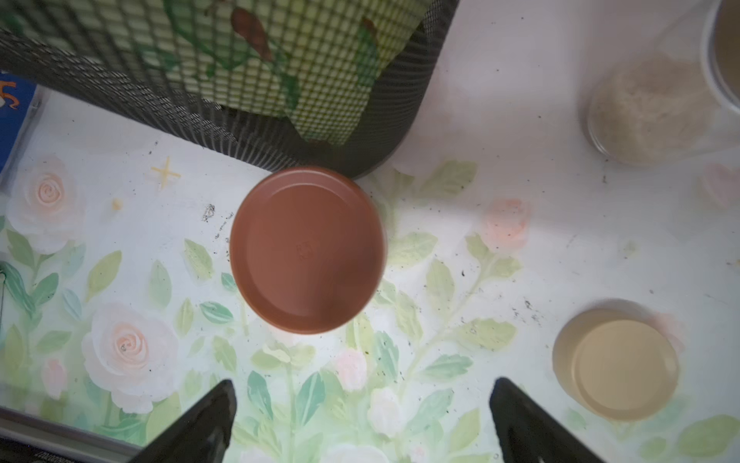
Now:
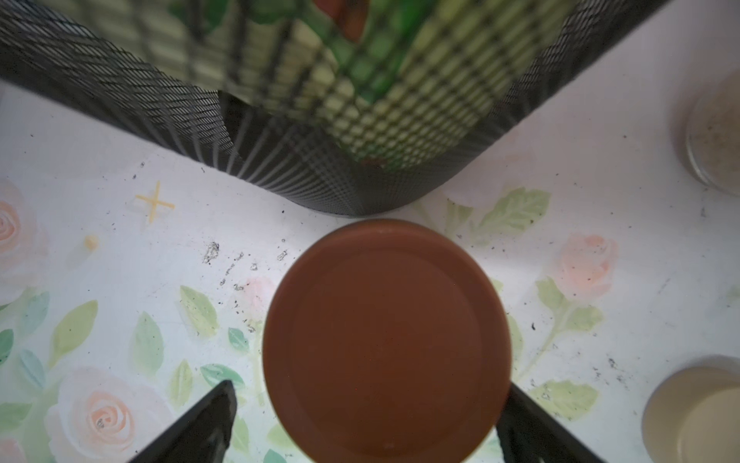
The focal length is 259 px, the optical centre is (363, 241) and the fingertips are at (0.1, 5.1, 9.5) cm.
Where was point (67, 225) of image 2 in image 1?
[99, 191]
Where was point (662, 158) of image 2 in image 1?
[570, 135]
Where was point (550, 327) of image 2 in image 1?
[476, 274]
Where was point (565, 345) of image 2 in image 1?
[489, 289]
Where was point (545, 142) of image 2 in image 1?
[473, 122]
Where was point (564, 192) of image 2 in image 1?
[489, 163]
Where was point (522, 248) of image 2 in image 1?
[454, 209]
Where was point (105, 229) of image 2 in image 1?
[128, 194]
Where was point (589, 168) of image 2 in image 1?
[509, 143]
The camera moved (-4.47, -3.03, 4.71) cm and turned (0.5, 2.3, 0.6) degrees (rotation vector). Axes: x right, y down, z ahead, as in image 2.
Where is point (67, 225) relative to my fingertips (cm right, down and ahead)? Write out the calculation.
In image 1: (99, 191)
Lens distortion: small, but non-square pixels can throw off triangulation
Estimated depth ≈ 20.5 cm
Right of the camera = (x - centre x) · depth / focal length = (67 - 363) · 20.5 / 259 = -23.4 cm
Down from the camera = (y - centre y) · depth / focal length = (225 - 241) · 20.5 / 259 = -1.3 cm
Offset = (right, down, depth) - fingertips = (-23.4, -1.3, 20.5) - (0.1, 5.1, 9.5) = (-23.5, -6.4, 11.0) cm
Is that point where the fingertips would close? no
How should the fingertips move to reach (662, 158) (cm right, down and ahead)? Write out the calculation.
In image 1: (570, 135)
Lens distortion: small
Without the rotation = (570, 135) rotated by (-0.5, -2.3, -0.6) degrees = (552, 139)
Shift in x = 552 - 662 = -110 px
Pixels from centre = 552 - 363 = 189 px
Depth = (focal length · move right - pixels from centre · move ahead) / shift = (259 · (-4.47) - 189 · 4.71) / (-110) = (-1157.73 - 890.19) / (-110) = -2047.92 / (-110) = 18.6 cm
Right of the camera ≈ 21.5 cm
Down from the camera ≈ -5.6 cm
Offset = (right, down, depth) - fingertips = (21.5, -5.6, 18.6) - (0.1, 5.1, 9.5) = (21.4, -10.7, 9.1) cm
Is that point where the fingertips would close? no
